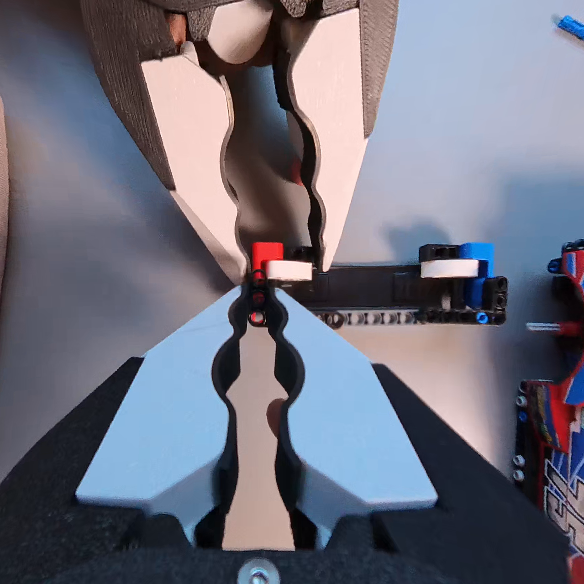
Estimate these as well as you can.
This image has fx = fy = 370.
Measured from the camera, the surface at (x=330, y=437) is 7 centimeters away.
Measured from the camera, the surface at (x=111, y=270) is 19 centimeters away.
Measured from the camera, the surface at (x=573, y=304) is 22 centimeters away.
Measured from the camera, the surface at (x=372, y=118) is 15 centimeters away.
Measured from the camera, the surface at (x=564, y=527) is 18 centimeters away.
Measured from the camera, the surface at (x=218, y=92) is 13 centimeters away.
